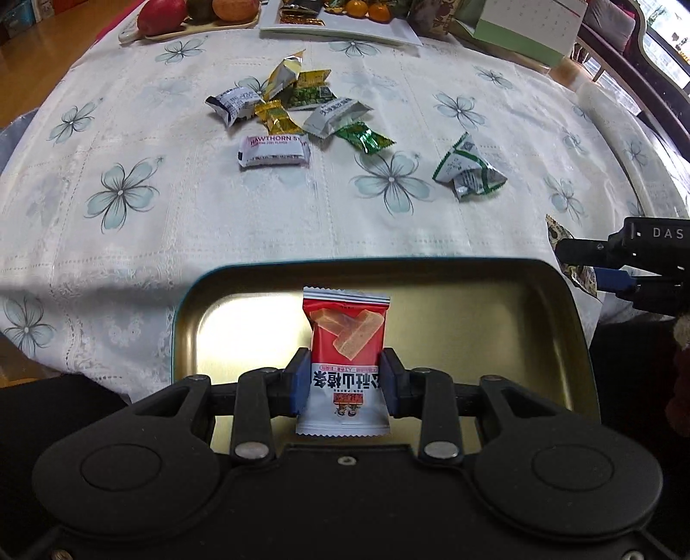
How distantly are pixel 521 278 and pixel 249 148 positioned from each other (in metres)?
0.27

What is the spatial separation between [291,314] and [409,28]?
511 millimetres

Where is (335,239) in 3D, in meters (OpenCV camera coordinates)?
(-0.010, -0.032, 0.249)

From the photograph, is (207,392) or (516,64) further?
(516,64)

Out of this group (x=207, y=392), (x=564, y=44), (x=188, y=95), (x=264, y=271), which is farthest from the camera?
(x=564, y=44)

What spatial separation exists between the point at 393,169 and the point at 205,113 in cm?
20.3

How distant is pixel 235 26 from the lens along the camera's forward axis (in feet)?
1.14

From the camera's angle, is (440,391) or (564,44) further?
(564,44)

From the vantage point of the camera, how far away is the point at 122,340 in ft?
0.74

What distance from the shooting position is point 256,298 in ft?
0.70

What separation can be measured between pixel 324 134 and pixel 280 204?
8.1 cm

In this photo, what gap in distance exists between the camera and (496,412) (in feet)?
0.24

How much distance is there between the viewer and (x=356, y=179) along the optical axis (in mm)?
276

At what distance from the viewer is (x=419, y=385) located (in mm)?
105

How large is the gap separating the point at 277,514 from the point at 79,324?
286 millimetres

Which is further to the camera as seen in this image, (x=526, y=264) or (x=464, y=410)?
(x=526, y=264)

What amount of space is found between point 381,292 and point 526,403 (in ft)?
0.52

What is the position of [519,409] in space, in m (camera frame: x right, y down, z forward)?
(0.050, 0.038, 0.080)

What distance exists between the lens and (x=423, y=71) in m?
0.39

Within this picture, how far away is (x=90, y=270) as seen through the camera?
0.649 feet

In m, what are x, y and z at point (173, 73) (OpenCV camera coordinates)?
(-0.221, -0.262, 0.299)

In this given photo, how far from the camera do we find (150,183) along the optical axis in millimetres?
238

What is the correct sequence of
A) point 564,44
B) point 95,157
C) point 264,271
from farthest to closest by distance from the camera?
point 564,44, point 95,157, point 264,271
